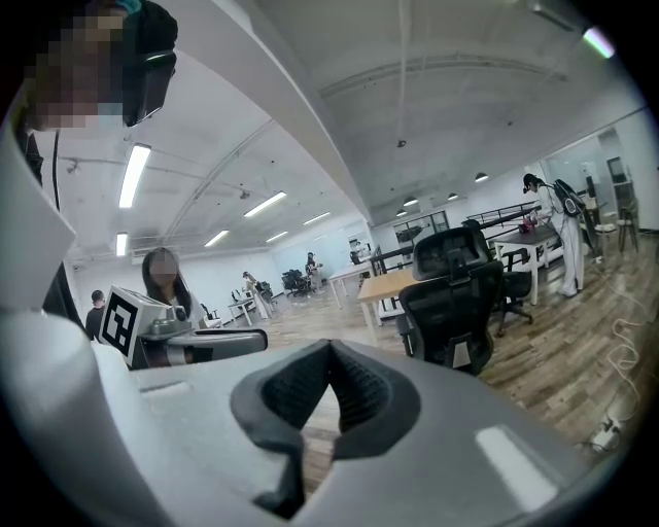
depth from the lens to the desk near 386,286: 1.6m
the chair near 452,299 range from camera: 0.6m
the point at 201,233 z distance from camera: 4.7m
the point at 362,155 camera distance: 3.6m
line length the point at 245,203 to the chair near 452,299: 5.3m
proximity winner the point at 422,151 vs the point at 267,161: The point at 267,161
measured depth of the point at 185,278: 4.2m
